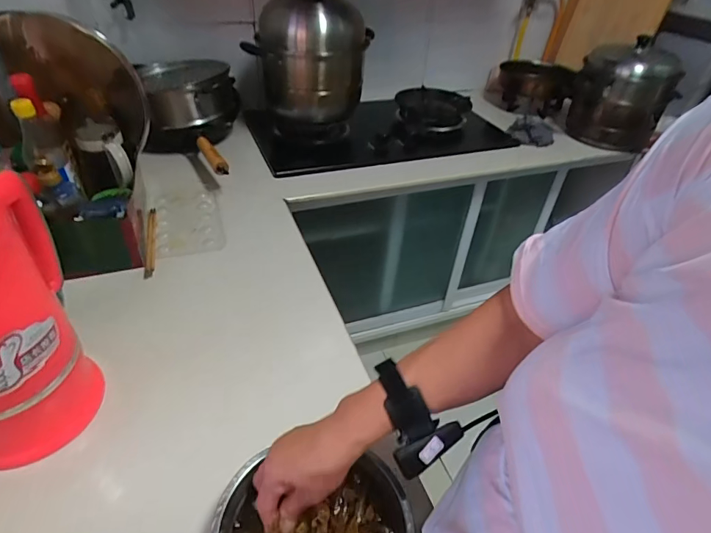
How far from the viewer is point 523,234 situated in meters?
1.560

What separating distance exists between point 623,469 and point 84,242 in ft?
2.515

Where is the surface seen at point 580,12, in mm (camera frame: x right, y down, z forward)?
(767, -865, 1485)

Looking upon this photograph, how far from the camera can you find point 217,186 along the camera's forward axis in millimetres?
993

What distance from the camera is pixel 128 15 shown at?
1.082 meters

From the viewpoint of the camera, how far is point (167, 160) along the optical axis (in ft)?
3.458

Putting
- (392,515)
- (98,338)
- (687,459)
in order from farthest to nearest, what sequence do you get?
(98,338)
(392,515)
(687,459)

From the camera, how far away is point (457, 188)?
1228 mm

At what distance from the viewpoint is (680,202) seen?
0.786 ft

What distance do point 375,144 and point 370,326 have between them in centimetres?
59.3

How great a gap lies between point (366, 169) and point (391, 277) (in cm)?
42.2

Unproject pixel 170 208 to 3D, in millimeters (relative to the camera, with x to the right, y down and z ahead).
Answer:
(-383, -119, 902)

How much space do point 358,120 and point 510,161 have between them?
504mm

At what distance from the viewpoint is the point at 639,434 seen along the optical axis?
0.704ft

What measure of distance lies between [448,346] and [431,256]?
1.019 m

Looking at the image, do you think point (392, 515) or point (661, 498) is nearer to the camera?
point (661, 498)

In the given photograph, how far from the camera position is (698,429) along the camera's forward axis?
19.1 centimetres

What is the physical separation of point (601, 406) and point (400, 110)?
125.8cm

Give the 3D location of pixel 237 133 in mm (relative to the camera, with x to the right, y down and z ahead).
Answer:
(-308, -346, 1138)

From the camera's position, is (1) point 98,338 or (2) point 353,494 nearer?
(2) point 353,494

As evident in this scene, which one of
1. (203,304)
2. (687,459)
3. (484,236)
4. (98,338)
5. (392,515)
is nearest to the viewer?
(687,459)

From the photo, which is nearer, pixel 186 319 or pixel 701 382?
pixel 701 382

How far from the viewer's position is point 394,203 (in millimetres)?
1187
